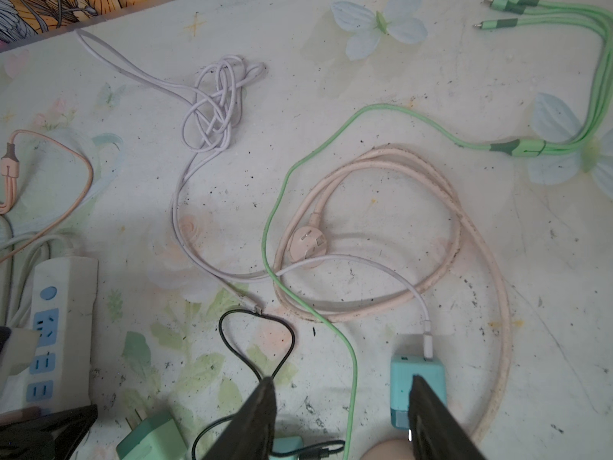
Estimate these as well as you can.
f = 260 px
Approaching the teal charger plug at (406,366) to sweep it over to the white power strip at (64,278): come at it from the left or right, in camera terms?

right

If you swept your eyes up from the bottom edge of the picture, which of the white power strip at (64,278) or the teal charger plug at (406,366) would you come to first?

the teal charger plug

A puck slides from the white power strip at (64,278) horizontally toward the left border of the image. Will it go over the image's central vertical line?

no

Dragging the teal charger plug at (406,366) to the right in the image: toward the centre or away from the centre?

away from the centre

